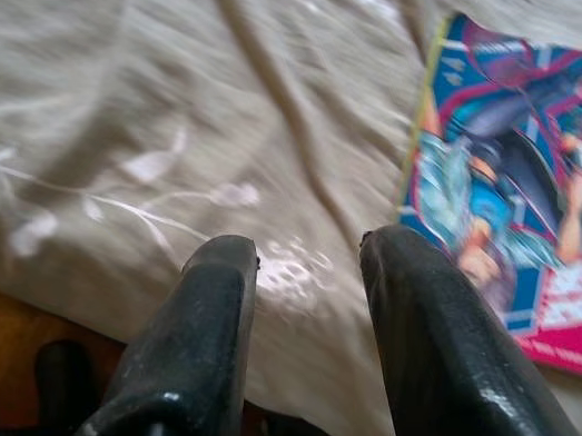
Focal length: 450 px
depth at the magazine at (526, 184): 28.9 centimeters
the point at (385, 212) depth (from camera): 29.4 centimeters
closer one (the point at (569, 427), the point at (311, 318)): The point at (569, 427)
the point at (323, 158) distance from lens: 30.1 centimeters
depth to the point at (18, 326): 72.0 centimeters
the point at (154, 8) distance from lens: 30.5 centimeters
